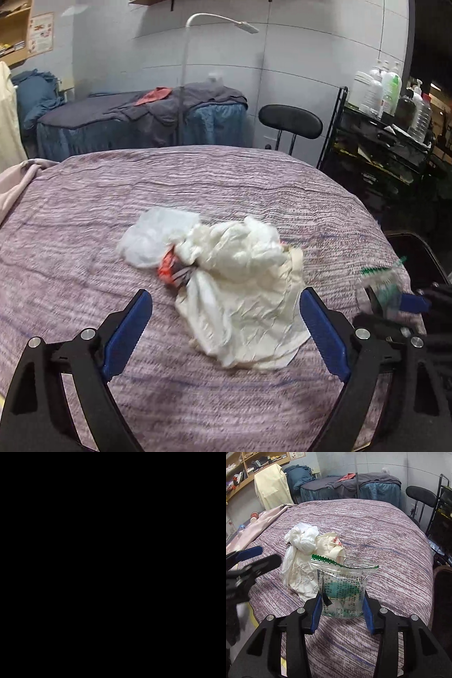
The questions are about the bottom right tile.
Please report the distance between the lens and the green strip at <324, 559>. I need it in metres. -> 0.107 metres
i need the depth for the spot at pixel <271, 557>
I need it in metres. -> 0.111 metres
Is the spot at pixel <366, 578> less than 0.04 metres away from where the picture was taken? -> no
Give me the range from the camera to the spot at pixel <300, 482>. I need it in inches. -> 58.6 inches
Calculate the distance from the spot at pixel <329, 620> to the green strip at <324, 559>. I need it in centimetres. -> 8.0 centimetres
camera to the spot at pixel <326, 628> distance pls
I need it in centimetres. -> 11.7 centimetres
